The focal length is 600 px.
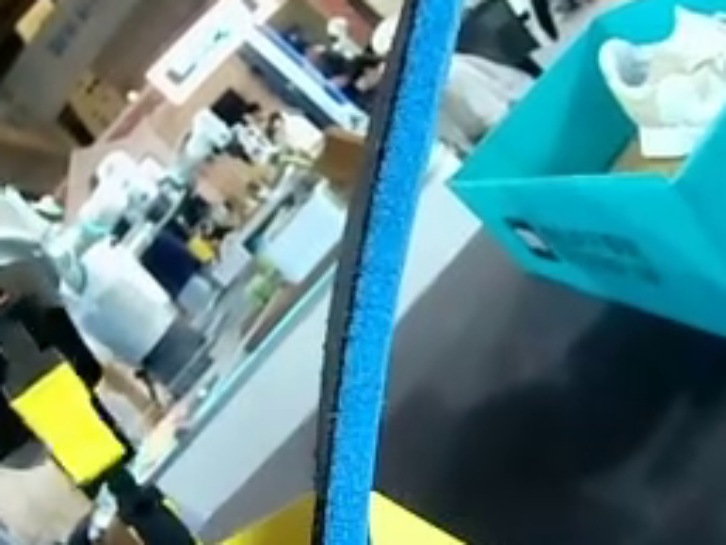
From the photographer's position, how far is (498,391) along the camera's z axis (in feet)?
1.758

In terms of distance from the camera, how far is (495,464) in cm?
45.9

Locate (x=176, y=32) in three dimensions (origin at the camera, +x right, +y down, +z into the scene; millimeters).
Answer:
(-2109, -2751, 6168)

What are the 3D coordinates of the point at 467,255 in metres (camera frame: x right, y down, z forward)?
(0.149, -0.024, 0.838)

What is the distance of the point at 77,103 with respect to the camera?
6223mm

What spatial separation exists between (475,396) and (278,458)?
15.16 inches

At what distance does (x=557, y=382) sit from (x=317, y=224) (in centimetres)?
99.8

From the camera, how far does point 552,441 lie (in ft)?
1.399

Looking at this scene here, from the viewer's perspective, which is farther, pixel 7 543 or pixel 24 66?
pixel 24 66

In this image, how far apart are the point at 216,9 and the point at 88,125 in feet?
6.604

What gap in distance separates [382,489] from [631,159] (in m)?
0.455

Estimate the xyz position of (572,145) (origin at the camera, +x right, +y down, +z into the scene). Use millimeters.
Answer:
(242, -147, 649)

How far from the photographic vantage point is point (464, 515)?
439 mm

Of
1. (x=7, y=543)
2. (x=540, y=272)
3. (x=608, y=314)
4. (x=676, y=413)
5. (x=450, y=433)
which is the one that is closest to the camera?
(x=676, y=413)

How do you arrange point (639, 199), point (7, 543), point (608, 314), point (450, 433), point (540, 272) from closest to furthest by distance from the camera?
point (639, 199)
point (608, 314)
point (450, 433)
point (540, 272)
point (7, 543)

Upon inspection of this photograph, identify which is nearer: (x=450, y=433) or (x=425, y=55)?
(x=425, y=55)

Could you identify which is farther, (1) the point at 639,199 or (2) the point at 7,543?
(2) the point at 7,543

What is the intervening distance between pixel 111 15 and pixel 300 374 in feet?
20.009

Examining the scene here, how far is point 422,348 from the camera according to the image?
2.414 feet

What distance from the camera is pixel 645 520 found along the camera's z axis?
30.4 cm

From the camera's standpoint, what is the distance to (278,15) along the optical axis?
19.882 feet

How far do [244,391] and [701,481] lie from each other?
110.6 cm

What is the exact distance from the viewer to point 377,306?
6.8 cm
